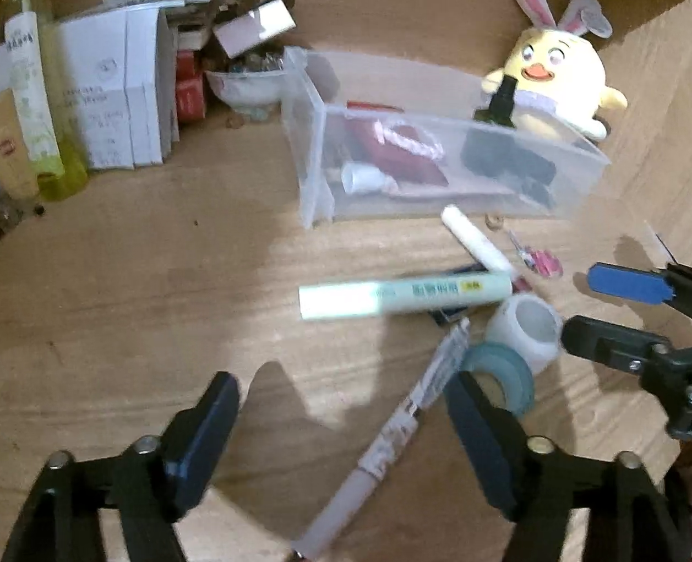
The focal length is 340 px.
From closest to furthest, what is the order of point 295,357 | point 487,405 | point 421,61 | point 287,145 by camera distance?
point 487,405
point 295,357
point 287,145
point 421,61

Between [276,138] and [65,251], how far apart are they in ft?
0.652

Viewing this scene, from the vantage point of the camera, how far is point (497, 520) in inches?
4.07

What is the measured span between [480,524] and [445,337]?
88 mm

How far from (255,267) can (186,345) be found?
0.057 m

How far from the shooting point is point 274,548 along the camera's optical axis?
0.091 m

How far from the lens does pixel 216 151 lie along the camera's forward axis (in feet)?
0.836

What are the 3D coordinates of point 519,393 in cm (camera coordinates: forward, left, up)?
(12.6, -7.5, -4.8)

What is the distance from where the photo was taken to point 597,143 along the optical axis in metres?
0.372

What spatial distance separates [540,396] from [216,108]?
379 mm

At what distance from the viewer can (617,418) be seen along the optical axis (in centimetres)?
13.8

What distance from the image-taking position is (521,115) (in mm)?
308

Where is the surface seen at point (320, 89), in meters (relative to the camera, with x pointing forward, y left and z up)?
(0.278, 0.024, 0.178)

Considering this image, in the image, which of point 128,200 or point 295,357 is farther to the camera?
point 128,200

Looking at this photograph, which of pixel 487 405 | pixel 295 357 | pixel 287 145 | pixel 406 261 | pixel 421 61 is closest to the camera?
pixel 487 405

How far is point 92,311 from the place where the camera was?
142 millimetres

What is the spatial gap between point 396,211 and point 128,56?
0.734 ft

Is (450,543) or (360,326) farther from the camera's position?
(360,326)

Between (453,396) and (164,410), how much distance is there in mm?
113

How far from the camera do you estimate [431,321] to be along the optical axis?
0.170 m

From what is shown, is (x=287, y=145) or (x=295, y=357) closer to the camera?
(x=295, y=357)

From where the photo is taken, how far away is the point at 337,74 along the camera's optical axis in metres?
0.269

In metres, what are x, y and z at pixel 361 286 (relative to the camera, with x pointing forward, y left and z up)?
(0.154, -0.007, -0.002)
